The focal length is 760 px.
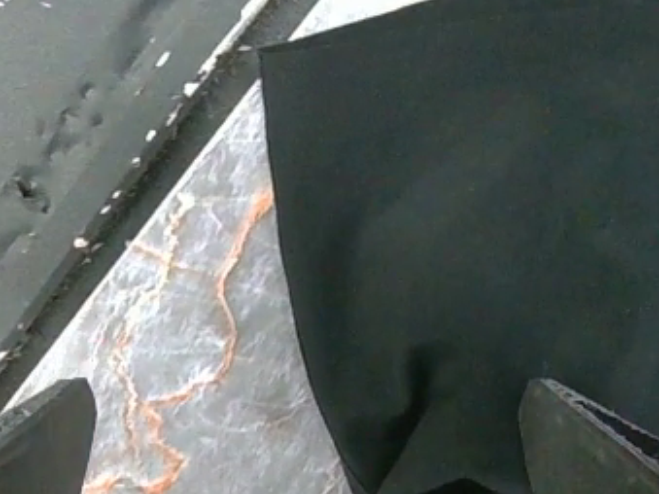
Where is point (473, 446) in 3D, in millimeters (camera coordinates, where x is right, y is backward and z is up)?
(32, -166, -44)

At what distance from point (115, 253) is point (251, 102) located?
0.04 meters

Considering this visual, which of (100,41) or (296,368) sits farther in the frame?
(296,368)

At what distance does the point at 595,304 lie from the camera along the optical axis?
165 mm

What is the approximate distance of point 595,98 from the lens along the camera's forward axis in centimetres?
16.3

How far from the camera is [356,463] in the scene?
176mm

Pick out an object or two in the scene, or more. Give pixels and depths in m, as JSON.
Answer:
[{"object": "fabric", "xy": [611, 176], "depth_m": 0.165}]

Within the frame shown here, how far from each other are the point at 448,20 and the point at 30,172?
0.09 metres

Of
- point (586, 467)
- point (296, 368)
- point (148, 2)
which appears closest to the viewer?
point (586, 467)

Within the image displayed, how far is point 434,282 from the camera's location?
165 mm

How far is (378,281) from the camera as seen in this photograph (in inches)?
6.56

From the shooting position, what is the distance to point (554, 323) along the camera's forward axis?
165mm

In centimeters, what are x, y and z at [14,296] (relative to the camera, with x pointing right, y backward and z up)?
(-6.9, -16.4, -1.1)

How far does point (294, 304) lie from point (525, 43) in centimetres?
7.4

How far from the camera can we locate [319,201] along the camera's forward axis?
16.5 cm

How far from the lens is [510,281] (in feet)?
0.54

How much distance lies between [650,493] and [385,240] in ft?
0.28

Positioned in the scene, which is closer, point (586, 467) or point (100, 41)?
point (586, 467)
